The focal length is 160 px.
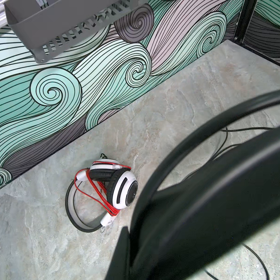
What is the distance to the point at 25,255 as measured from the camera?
0.444 metres

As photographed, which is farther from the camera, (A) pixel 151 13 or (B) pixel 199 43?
(B) pixel 199 43

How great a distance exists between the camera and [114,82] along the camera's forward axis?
569mm

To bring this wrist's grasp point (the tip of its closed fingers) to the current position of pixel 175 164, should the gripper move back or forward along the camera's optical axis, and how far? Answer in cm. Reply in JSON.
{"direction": "back", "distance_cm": 1.7}

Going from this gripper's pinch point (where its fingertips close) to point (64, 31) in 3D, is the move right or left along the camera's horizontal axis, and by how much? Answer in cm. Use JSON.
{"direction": "left", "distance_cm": 12.0}

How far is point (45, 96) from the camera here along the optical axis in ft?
1.550

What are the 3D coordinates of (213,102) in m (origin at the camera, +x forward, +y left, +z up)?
(0.563, -0.254, 0.120)

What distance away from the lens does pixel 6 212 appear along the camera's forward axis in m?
0.519

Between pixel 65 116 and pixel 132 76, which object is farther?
pixel 132 76

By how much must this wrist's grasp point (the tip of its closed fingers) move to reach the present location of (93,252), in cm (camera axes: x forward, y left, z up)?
(32.5, 12.2, -23.4)

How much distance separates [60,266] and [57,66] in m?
0.521

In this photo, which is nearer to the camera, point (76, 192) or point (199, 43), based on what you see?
point (76, 192)

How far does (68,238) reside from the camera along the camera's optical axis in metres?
0.445

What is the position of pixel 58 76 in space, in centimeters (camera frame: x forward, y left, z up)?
(45.6, 24.1, 17.5)

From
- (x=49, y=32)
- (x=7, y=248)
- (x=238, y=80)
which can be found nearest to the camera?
(x=49, y=32)

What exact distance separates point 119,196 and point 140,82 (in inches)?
16.71

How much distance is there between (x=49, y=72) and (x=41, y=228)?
17.43 inches

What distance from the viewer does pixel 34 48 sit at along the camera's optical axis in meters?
0.253

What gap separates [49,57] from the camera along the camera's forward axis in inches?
11.05

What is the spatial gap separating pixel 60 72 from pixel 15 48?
110 mm

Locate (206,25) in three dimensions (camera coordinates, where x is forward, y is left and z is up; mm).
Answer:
(611, -245, 399)

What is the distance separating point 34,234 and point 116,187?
0.328 metres

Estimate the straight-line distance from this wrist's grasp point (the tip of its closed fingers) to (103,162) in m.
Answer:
0.354

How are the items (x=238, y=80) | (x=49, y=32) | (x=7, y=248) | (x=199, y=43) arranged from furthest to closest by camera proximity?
(x=199, y=43) → (x=238, y=80) → (x=7, y=248) → (x=49, y=32)

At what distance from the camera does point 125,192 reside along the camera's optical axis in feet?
1.283

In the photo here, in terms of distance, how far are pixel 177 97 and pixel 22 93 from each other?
50.6 centimetres

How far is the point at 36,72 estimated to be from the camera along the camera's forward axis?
0.420 metres
